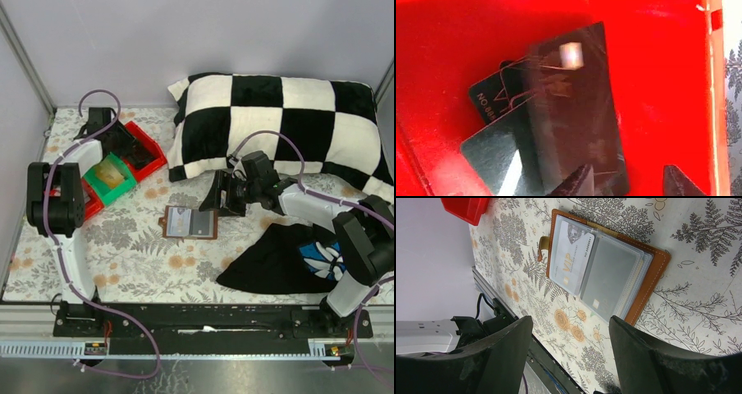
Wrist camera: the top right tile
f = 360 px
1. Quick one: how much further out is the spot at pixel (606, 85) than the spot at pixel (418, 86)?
The spot at pixel (606, 85) is farther by 4 centimetres.
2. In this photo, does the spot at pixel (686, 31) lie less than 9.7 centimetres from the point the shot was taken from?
no
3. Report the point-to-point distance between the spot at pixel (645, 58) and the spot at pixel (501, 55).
About 6 centimetres apart.
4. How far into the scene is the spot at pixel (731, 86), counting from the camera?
26 centimetres.
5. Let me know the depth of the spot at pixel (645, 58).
16 centimetres, roughly.
